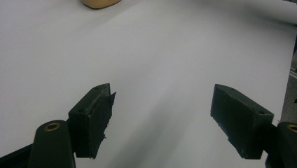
> For the point at <169, 50> and the point at <44, 70>, which is farther from the camera? Reply in plain English.
It would be the point at <169, 50>.
> For the point at <40, 106> and the point at <268, 34>, which is farther from the camera? Reply in plain English.
It would be the point at <268, 34>.
> For the point at <116, 143> and the point at <118, 93>, which is farther from the camera? Reply in plain English.
It would be the point at <118, 93>.
> In three-dimensional space, how far apart are the point at <169, 50> and the point at <116, 143>? Reply in plain English.
0.153 m
